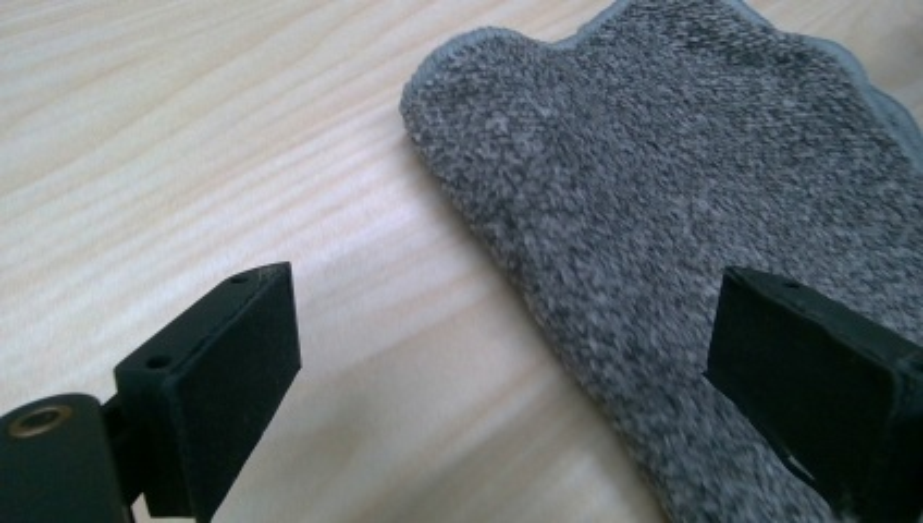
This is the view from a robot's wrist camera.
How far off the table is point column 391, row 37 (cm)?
0.0 cm
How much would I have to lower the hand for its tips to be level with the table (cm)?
1.8 cm
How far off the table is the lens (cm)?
12.4 cm
